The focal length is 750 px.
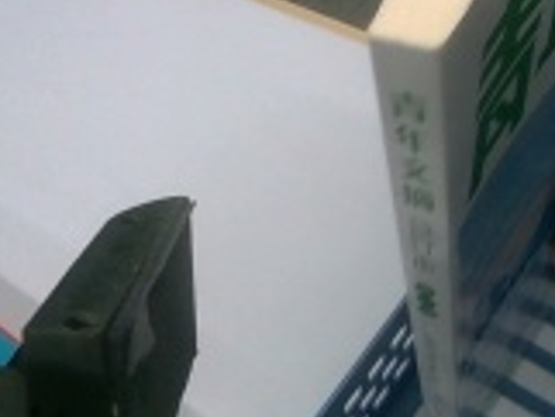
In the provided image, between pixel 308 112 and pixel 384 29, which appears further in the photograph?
pixel 308 112

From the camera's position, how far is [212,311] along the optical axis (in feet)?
1.39

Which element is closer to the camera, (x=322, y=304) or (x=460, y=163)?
(x=460, y=163)

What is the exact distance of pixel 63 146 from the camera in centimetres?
51.4

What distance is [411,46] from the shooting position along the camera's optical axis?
15.3 centimetres

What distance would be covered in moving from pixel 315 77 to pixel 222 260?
0.486 feet

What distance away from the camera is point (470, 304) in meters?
0.25

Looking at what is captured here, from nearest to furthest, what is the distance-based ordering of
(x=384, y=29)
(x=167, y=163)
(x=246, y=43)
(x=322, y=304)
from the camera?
1. (x=384, y=29)
2. (x=322, y=304)
3. (x=167, y=163)
4. (x=246, y=43)

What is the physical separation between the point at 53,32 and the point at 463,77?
18.70 inches

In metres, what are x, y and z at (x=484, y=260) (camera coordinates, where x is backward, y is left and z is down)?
(-0.244, -0.068, 0.017)

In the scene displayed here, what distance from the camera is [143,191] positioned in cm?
48.1

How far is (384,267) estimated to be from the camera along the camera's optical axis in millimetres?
421

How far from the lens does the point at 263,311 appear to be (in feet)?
1.38

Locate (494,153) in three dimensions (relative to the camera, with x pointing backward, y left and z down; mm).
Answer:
(-212, -62, -16)

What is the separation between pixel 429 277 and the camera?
0.23 m

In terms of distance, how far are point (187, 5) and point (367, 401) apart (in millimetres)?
355

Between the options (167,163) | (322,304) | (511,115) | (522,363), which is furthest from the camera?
(167,163)

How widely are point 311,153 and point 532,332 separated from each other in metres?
0.18

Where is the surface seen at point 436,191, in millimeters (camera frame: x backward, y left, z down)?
(-189, -40, -4)

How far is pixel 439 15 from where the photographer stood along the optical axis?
6.07 inches

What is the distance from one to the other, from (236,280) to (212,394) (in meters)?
0.07

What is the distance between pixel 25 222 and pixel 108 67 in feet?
0.44

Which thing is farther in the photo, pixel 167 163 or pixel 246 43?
pixel 246 43
